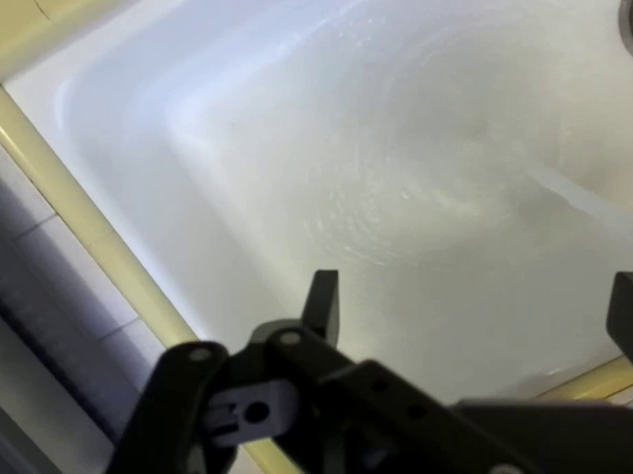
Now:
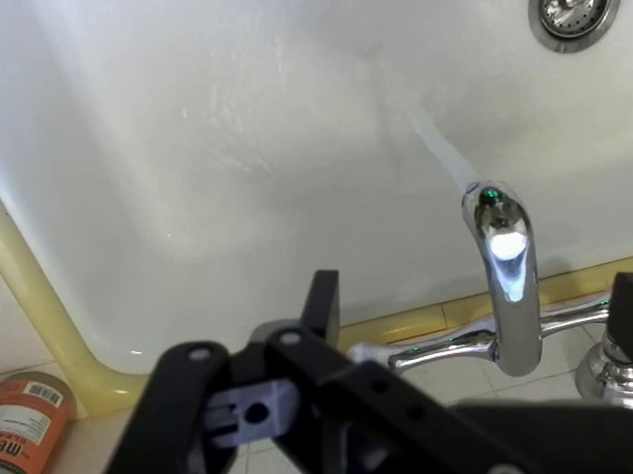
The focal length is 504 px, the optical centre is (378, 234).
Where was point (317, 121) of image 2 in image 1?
[441, 206]
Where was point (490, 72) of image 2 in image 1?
[598, 108]
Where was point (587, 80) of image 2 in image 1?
out of view
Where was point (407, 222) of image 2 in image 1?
[558, 278]
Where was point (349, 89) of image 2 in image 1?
[463, 168]
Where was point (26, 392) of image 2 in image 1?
out of view
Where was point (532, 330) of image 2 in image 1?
out of view
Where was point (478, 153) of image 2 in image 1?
[611, 189]
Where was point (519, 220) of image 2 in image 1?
out of view
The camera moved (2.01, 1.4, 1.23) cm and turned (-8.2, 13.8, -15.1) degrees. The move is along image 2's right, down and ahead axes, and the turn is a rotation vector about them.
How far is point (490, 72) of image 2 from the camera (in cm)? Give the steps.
Match in image 1: (598, 108)
Lens distortion: small
Corrected for the turn = (598, 108) rotated by (8.2, -13.8, 15.1) degrees = (504, 87)
Parallax in y = 87 - 72 = 15 px
Pixels from centre = 87 - 234 = -147 px
Depth = (focal length × move down - pixels from centre × move ahead) / parallax = (504 × 1.4 - (-147) × 1.23) / 15 = (705.6 - (-180.81)) / 15 = 886.41 / 15 = 59.1 cm
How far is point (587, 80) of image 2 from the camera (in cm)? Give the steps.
Match in image 1: out of view, so can't triangulate
Depth by eye ≈ 60.3 cm
